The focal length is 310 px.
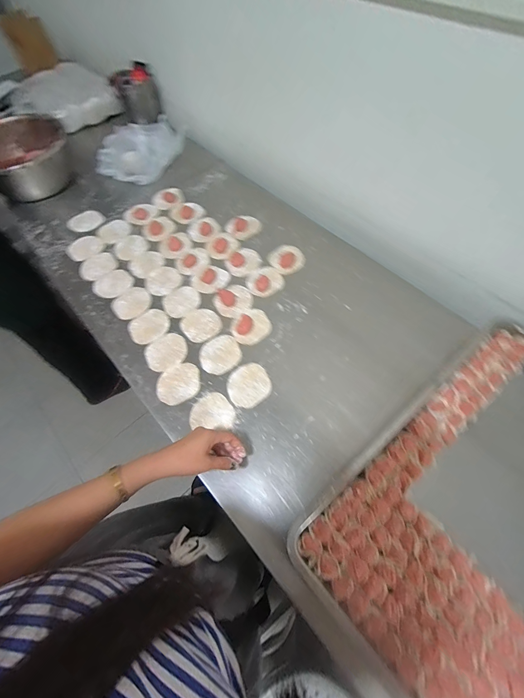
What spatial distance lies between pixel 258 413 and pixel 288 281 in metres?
0.32

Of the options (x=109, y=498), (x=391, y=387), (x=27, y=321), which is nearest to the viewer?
(x=109, y=498)

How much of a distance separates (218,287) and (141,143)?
572 mm

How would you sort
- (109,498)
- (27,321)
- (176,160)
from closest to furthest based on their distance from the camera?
(109,498), (176,160), (27,321)

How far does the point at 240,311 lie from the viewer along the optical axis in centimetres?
69.8

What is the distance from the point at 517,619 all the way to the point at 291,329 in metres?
0.55

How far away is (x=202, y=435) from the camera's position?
1.561 feet

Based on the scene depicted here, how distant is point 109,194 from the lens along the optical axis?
938mm

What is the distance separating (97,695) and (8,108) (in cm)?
166.3

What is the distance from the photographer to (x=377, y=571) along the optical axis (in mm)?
438

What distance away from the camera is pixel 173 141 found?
3.225 ft

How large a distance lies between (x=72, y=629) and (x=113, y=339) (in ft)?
1.92

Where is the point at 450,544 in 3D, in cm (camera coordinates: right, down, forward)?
(27.4, 28.5, 45.3)

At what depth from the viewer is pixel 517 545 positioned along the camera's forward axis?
0.51 metres

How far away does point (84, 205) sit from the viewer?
0.94m

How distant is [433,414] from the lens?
1.778 feet

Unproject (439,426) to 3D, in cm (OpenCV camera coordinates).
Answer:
(30.4, 13.3, 53.5)

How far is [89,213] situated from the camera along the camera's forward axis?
0.90 metres

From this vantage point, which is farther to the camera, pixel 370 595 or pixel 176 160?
pixel 176 160

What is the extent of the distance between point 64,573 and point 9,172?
1.07 m

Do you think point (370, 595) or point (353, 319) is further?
point (353, 319)

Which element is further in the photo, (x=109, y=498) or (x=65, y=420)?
(x=65, y=420)

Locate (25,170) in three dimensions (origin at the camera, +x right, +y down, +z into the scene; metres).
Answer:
(-0.653, -0.494, 0.860)
